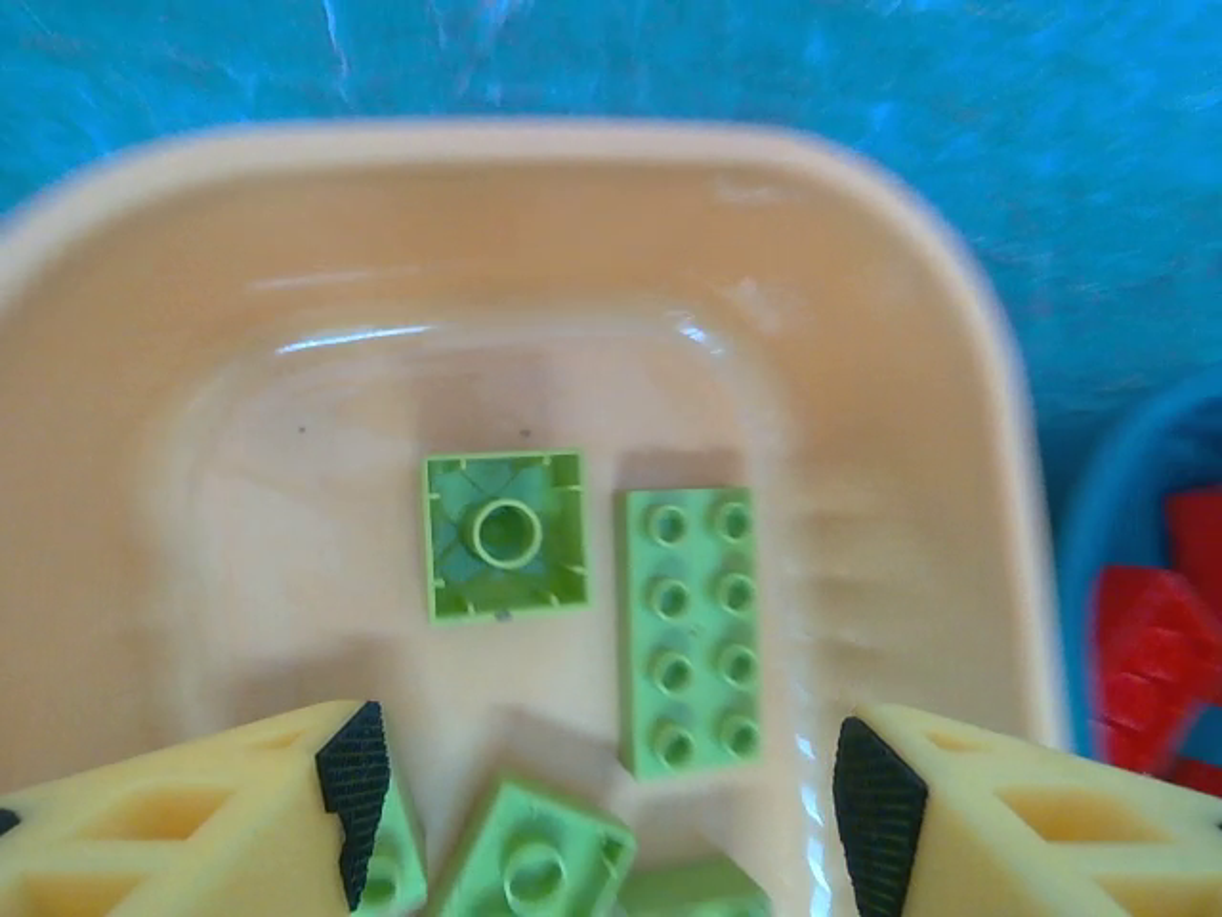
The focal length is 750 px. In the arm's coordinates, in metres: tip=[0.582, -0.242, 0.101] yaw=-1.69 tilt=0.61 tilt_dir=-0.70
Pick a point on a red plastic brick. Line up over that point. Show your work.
Red plastic brick: pixel (1156, 631)
Going straight down, the gripper lands at: (494, 636)
Error right in the picture: about 0.168 m
Error up in the picture: about -0.007 m
Picture right, in the arm's axes = (cos(yaw), sin(yaw)) = (cos(-1.69), sin(-1.69)) = (-0.119, -0.993)
Picture up, in the arm's axes = (-sin(yaw), cos(yaw)) = (0.993, -0.119)
Move = error right * picture right + error up * picture up = 0.168 * (-0.119, -0.993) + (-0.007) * (0.993, -0.119) = (-0.027, -0.166) m
Goal = tip + move = (0.582, -0.242) + (-0.027, -0.166) = (0.555, -0.408) m
Distance to move = sqrt((-0.027)^2 + (-0.166)^2) = 0.168 m
Lined up before moving (within 0.02 m)? 0.168 >= 0.02, so no
